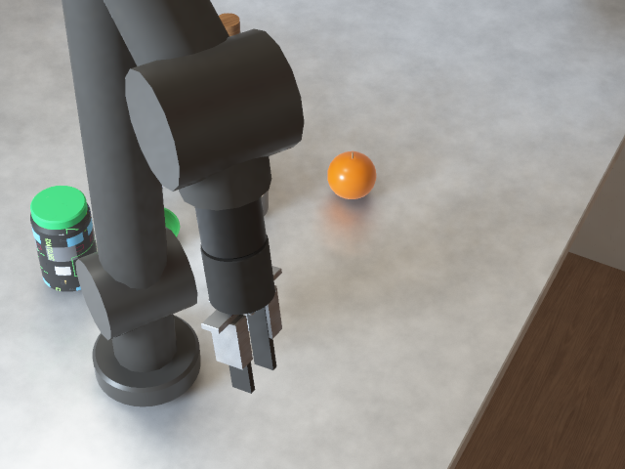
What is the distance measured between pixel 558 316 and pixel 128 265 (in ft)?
4.240

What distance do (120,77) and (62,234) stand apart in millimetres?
430

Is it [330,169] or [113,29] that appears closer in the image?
[113,29]

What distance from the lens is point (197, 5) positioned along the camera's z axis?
37.56 inches

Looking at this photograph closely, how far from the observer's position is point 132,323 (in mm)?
1368

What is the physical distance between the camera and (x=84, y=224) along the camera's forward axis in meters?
1.530

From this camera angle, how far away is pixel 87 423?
144.5cm

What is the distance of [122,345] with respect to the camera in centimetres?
143.1

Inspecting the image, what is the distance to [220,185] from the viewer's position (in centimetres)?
95.5

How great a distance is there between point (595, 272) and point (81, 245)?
4.237 feet

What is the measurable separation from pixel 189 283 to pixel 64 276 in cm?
26.0

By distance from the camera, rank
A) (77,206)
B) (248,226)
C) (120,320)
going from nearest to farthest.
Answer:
(248,226) < (120,320) < (77,206)

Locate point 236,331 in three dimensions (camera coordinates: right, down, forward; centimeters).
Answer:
(-6.4, 8.3, 104.0)

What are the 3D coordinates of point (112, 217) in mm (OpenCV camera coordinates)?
(-207, -18, 1270)

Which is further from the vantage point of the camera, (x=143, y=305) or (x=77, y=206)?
(x=77, y=206)

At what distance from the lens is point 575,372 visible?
2.309m

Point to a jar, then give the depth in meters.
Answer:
(62,234), 1.516 meters

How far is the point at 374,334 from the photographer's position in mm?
1546
